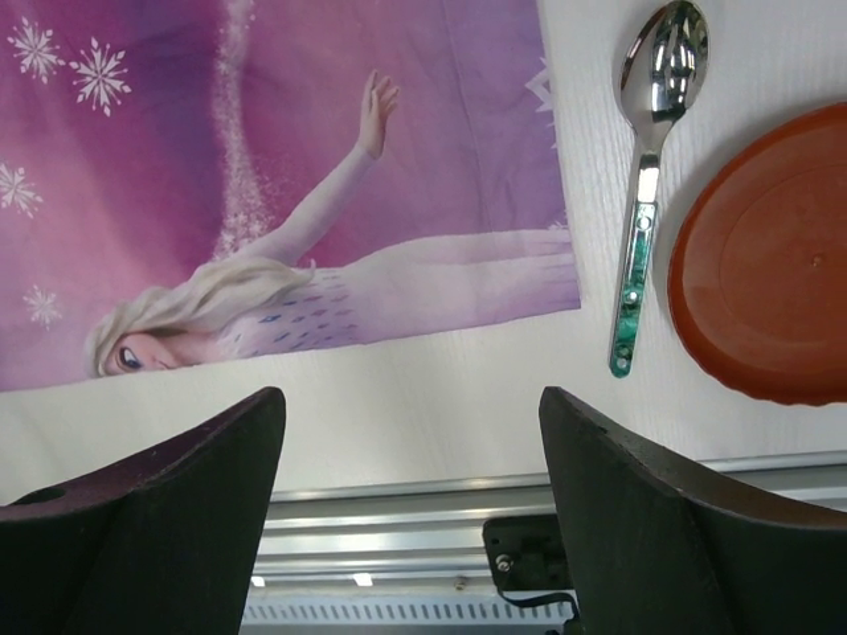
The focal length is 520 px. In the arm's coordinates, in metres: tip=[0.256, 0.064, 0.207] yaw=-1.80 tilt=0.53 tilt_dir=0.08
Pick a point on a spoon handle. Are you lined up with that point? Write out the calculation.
Spoon handle: at (645, 171)
Spot straight below the gripper: (467, 248)
Gap right in the picture: about 0.098 m
Gap up in the picture: about 0.048 m
Picture right, in the arm's axes = (cos(yaw), sin(yaw)) = (cos(-1.80), sin(-1.80)) = (-0.227, -0.974)
Picture up, in the arm's axes = (-sin(yaw), cos(yaw)) = (0.974, -0.227)
Move = gap right * picture right + gap up * picture up = 0.098 * (-0.227, -0.974) + 0.048 * (0.974, -0.227) = (0.025, -0.106) m
New position = tip + move = (0.256, 0.064) + (0.025, -0.106) = (0.281, -0.042) m
Length of the move = sqrt(0.025^2 + (-0.106)^2) = 0.109 m
Lined up (within 0.02 m)? 0.109 >= 0.02, so no
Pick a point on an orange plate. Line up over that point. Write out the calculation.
Orange plate: at (757, 278)
Spot straight below the gripper: (467, 248)
Gap right in the picture: about 0.172 m
Gap up in the picture: about -0.010 m
Picture right, in the arm's axes = (cos(yaw), sin(yaw)) = (cos(-1.80), sin(-1.80)) = (-0.227, -0.974)
Picture up, in the arm's axes = (-sin(yaw), cos(yaw)) = (0.974, -0.227)
Move = gap right * picture right + gap up * picture up = 0.172 * (-0.227, -0.974) + (-0.010) * (0.974, -0.227) = (-0.049, -0.165) m
New position = tip + move = (0.256, 0.064) + (-0.049, -0.165) = (0.207, -0.101) m
Length of the move = sqrt((-0.049)^2 + (-0.165)^2) = 0.172 m
Lined up already (within 0.02 m)? 0.172 >= 0.02, so no
